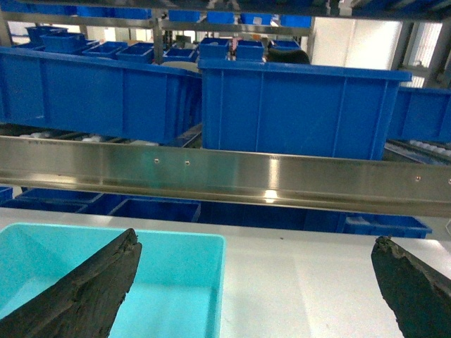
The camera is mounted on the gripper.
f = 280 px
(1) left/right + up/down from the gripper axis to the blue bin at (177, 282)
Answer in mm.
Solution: left by 95 / down by 292
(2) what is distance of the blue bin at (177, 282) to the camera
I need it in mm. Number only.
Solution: 434
